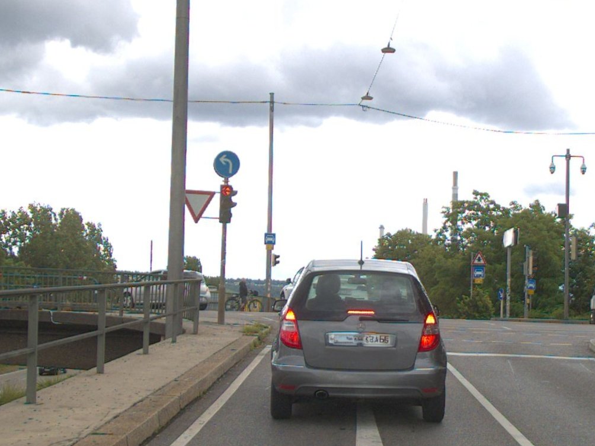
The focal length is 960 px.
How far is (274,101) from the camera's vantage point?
54.4 meters

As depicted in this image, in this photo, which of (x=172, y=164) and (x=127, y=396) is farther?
(x=172, y=164)

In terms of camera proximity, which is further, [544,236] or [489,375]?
[544,236]

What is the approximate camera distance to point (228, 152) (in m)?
22.7

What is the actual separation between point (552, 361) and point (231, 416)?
8.77 meters

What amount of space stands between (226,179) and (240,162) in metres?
2.35

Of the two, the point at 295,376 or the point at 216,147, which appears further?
the point at 216,147

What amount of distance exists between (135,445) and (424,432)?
2.78 meters

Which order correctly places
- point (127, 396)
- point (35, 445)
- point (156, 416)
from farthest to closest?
1. point (127, 396)
2. point (156, 416)
3. point (35, 445)

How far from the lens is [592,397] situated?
38.0ft

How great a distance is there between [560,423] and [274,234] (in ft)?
136

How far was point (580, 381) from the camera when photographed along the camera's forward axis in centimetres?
1330

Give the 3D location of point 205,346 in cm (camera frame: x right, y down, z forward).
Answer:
(-146, 190, 1549)

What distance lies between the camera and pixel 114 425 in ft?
25.5

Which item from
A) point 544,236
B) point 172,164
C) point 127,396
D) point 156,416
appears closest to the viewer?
point 156,416

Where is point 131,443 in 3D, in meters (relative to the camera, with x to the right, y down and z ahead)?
(-1.25, 1.59, 7.31)

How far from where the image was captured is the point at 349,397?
348 inches

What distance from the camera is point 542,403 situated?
431 inches

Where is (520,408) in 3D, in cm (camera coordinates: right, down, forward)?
(247, 197, 1045)

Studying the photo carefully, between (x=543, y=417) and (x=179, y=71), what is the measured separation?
11394 mm

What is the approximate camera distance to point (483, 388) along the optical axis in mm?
12267

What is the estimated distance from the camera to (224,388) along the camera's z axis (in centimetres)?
1169

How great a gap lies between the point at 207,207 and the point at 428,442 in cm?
1468
